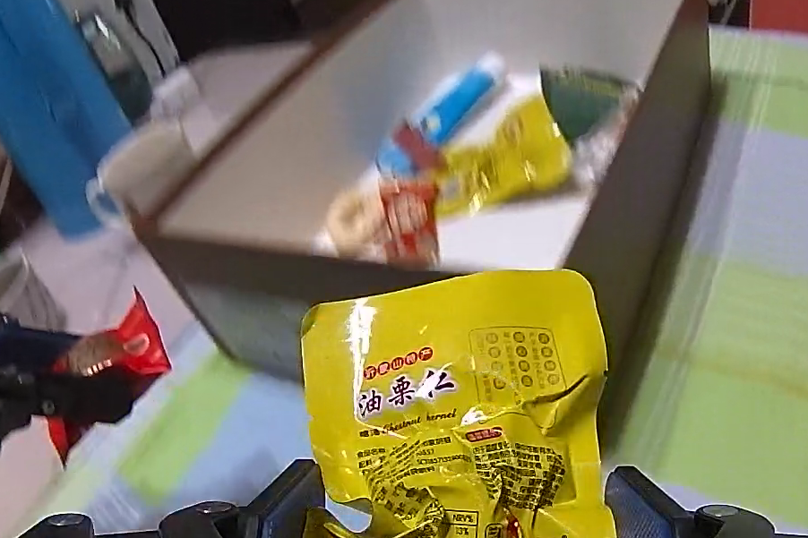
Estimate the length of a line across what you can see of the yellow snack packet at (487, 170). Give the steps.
Real size ≈ 9.8 cm
Opposite edges: (438, 197), (560, 132)
Size in pixels = √((560 - 438)² + (197 - 132)²) = 138 px
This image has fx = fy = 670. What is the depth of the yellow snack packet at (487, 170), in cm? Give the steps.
Distance = focal length × real size / size in pixels = 670 × 9.8 / 138 = 47.6 cm
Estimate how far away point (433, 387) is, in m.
0.15
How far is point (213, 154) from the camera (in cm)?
37.7
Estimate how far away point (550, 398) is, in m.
0.14
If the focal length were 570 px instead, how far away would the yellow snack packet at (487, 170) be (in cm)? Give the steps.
Distance = focal length × real size / size in pixels = 570 × 9.8 / 138 = 40.5 cm
